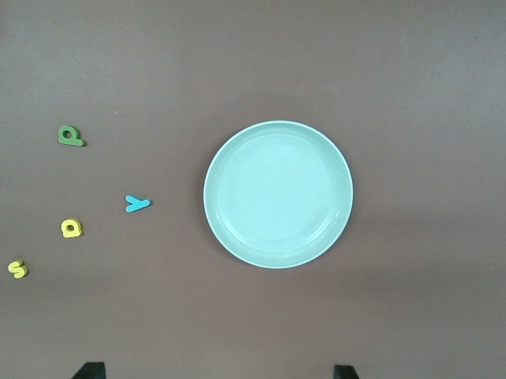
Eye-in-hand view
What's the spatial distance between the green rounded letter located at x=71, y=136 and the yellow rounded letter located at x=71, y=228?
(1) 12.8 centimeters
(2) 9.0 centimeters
(1)
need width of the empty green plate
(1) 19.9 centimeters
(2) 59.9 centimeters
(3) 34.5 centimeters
(1)
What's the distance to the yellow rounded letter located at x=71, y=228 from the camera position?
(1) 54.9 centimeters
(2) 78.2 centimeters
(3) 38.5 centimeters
(1)
